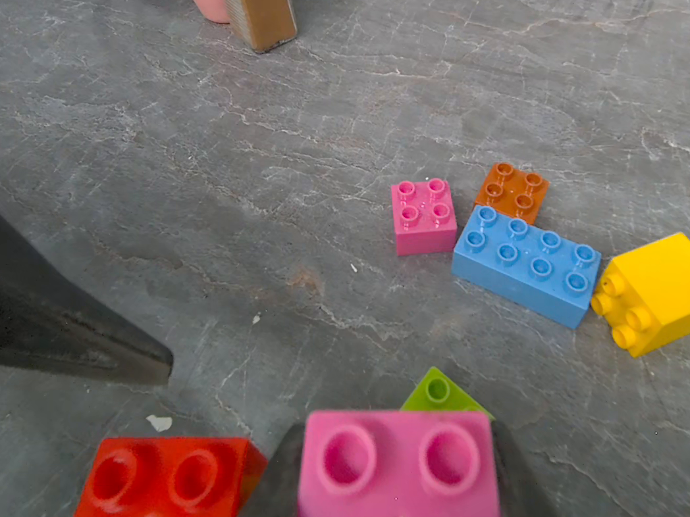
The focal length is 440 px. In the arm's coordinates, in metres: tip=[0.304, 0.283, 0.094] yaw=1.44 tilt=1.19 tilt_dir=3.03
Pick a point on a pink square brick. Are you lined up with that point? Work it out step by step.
Pink square brick: at (398, 477)
Going straight down, the gripper lands at: (397, 445)
Error right in the image ≈ 0.001 m
Error up in the image ≈ -0.011 m
Image right, in the arm's axes = (cos(yaw), sin(yaw)) = (cos(1.44), sin(1.44)) = (0.130, 0.991)
Image up, in the arm's axes = (-sin(yaw), cos(yaw)) = (-0.991, 0.130)
Move = error right × image right + error up × image up = 0.001 × (0.130, 0.991) + (-0.011) × (-0.991, 0.130) = (0.011, 0.000) m
New position = tip + move = (0.304, 0.283) + (0.011, 0.000) = (0.315, 0.283) m
Distance to move = √(0.011² + 0.000²) = 0.011 m
Lined up (within 0.02 m)? 0.011 < 0.02, so yes
